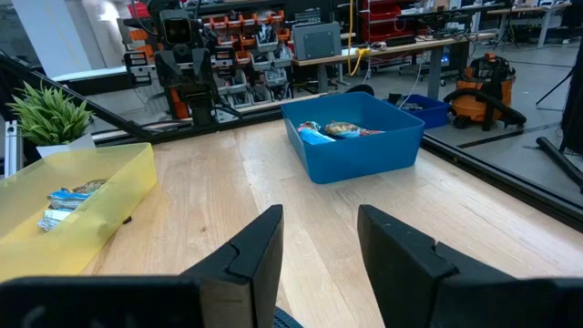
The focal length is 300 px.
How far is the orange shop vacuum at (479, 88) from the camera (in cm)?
243.8
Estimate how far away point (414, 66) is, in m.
3.638
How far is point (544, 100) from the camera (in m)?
2.846
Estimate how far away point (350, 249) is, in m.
0.320
